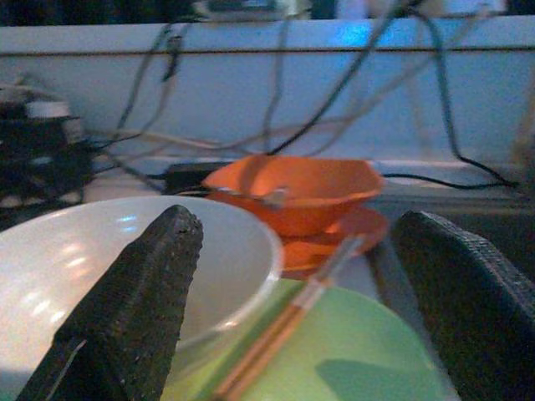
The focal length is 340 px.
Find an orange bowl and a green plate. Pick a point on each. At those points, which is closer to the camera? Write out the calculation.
Orange bowl: at (252, 175), depth ≈ 42.9 cm
Green plate: at (352, 351), depth ≈ 20.5 cm
Compare the depths: 20.5 < 42.9
Closer: green plate
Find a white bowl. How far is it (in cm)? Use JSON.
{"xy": [54, 255], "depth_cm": 20.3}
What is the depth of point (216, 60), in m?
0.482
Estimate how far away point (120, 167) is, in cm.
54.8
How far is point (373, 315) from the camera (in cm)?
22.9
